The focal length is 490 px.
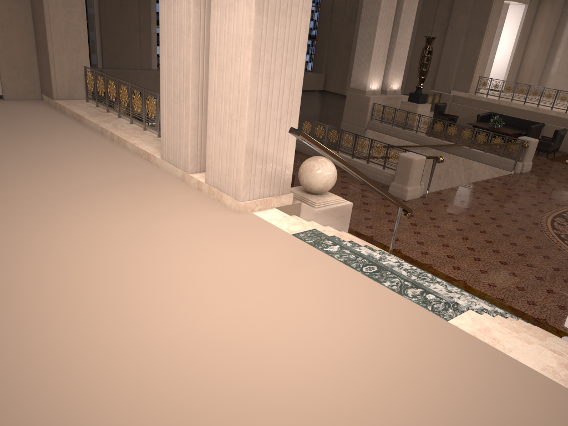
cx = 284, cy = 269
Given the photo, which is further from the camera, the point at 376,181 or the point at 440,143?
the point at 440,143

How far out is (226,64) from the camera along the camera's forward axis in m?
4.82

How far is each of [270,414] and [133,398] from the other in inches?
29.3

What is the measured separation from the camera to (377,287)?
4.06 meters

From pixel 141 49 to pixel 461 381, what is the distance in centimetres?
1712

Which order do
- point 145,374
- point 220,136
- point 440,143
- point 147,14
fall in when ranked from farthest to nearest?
point 147,14
point 440,143
point 220,136
point 145,374

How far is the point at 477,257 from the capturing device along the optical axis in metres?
7.27

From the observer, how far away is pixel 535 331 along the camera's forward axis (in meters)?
4.44

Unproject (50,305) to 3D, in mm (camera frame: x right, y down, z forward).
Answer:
(-1592, 251, 3327)

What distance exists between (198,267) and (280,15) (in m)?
2.48

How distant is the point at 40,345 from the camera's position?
2.95m

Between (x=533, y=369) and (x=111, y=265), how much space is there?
3.20m

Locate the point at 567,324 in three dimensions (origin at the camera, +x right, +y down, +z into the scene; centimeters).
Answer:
(335, 66, 578)

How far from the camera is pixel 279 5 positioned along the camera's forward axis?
4.48 meters

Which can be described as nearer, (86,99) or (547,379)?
(547,379)

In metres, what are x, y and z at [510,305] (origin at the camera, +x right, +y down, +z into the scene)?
(2.81, 0.45, 6.06)

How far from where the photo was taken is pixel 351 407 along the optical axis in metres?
2.76

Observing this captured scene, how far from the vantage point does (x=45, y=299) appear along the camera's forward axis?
11.1ft

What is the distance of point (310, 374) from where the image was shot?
297 centimetres

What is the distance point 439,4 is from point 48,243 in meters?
18.2

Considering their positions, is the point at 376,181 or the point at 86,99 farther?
the point at 376,181

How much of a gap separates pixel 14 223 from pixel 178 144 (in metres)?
2.16

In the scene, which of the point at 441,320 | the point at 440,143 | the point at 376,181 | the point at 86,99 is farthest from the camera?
the point at 440,143
